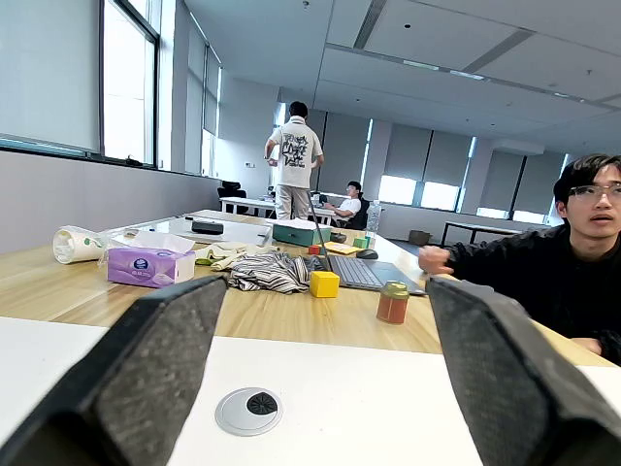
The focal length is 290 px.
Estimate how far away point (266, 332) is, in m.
0.439
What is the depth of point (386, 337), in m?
0.475
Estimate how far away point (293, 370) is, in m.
0.332
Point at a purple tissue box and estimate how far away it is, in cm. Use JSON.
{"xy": [132, 266], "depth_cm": 52.7}
